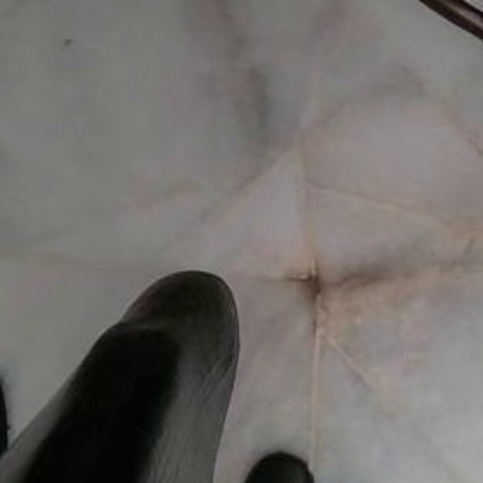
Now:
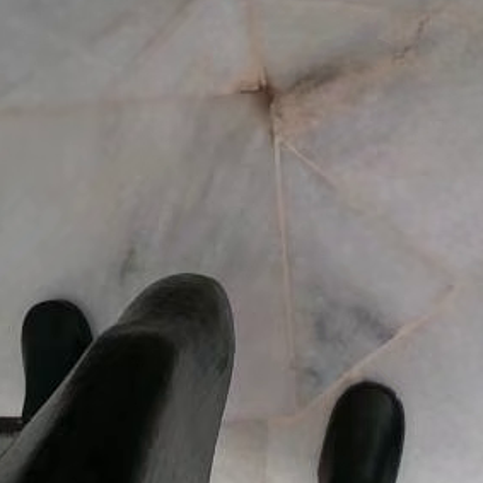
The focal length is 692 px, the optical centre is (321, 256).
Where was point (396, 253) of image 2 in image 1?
[422, 462]
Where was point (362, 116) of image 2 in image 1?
[405, 322]
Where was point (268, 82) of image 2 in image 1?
[318, 273]
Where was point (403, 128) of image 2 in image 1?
[443, 340]
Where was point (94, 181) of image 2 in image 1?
hidden
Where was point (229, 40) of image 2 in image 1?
[284, 225]
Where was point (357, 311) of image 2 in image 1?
out of view
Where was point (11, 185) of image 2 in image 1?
[39, 334]
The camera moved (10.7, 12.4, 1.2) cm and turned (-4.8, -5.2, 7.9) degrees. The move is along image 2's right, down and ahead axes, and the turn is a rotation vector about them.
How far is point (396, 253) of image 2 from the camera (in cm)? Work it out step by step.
In image 1: (422, 462)
Lens distortion: small
With the camera's turn undone = (422, 462) rotated by (4.8, 5.2, -7.9) degrees = (508, 384)
Disparity in y = 384 − 253 = 131 px
Pixels from centre = 384 − 256 = 128 px
Depth = (focal length × move down − pixels from centre × move ahead) ÷ disparity = (692 × 12.4 − 128 × 1.2) ÷ 131 = (8580.8 − 153.6) ÷ 131 = 8427.2 ÷ 131 = 64.3 cm
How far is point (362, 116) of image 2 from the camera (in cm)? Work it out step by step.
In image 1: (405, 322)
Lens distortion: small
With the camera's turn undone = (405, 322) rotated by (4.8, 5.2, -7.9) degrees = (473, 248)
Disparity in y = 248 − 116 = 132 px
Pixels from centre = 248 − 256 = -8 px
Depth = (focal length × move down − pixels from centre × move ahead) ÷ disparity = (692 × 12.4 − (-8) × 1.2) ÷ 132 = (8580.8 − (-9.6)) ÷ 132 = 8590.4 ÷ 132 = 65.1 cm
